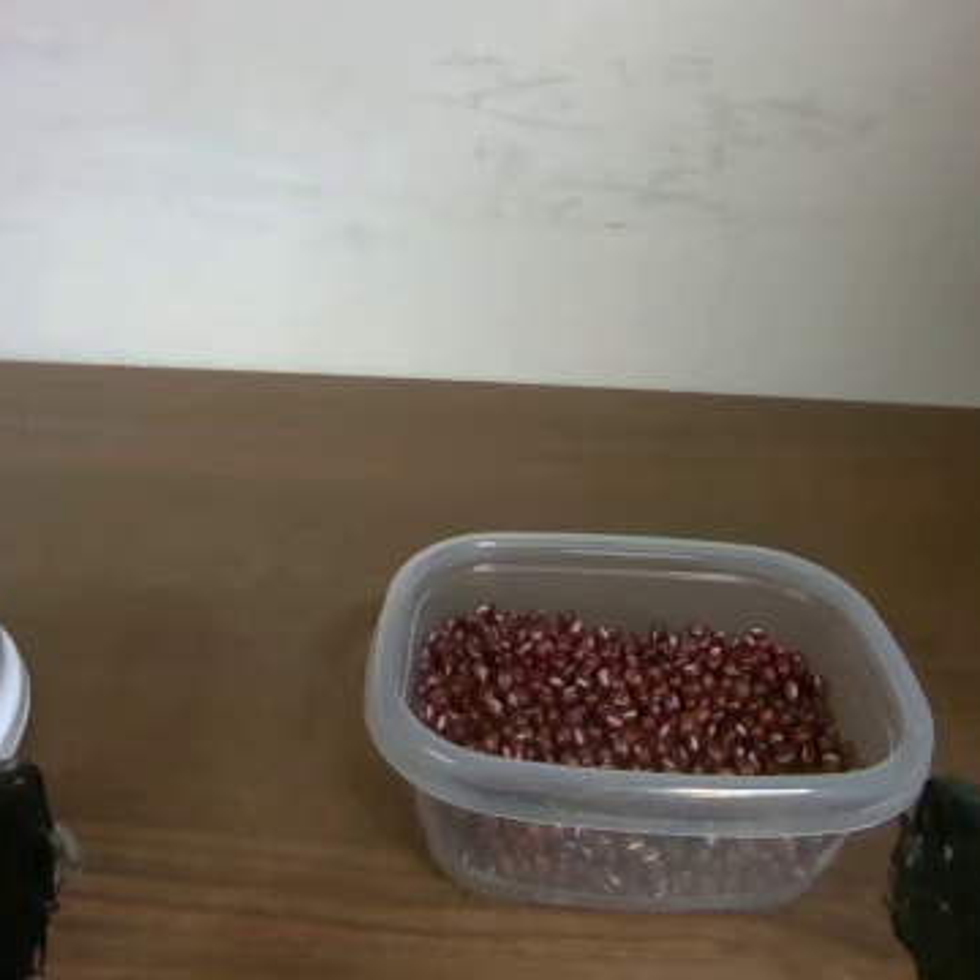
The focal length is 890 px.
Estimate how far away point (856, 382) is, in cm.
61.8
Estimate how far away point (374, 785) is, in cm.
31.0
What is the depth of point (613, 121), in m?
0.539
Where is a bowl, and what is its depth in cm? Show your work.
Pixel: (600, 839)
Edges: (367, 711), (933, 737)
Apparent span = √((933 - 367)² + (737 - 711)²) = 567 px
Physical span ≈ 15.5 cm
Distance = focal length · physical span / apparent span = 890 · 15.5 / 567 = 24.3 cm
